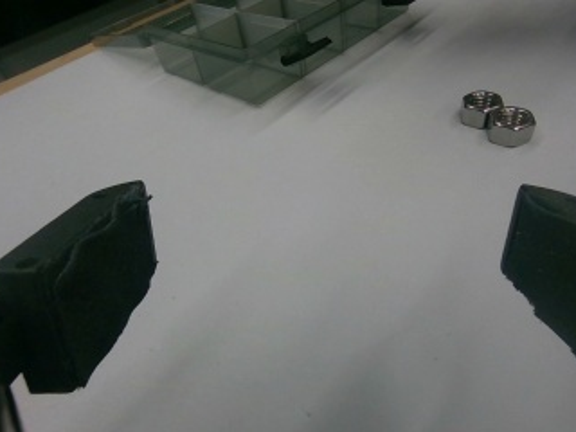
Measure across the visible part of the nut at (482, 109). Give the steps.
Real size ≈ 1.6 cm
Edge pixels: (464, 107), (494, 111)
Size in pixels = sqrt((494 - 464)^2 + (111 - 107)^2) = 30 px
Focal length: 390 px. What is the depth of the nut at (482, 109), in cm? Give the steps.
Depth = focal length * real size / size in pixels = 390 * 1.6 / 30 = 20.8 cm
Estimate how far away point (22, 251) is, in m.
0.069
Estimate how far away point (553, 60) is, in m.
0.268
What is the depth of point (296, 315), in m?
0.156
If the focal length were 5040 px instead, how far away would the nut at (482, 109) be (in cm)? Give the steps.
Depth = focal length * real size / size in pixels = 5040 * 1.6 / 30 = 268.8 cm
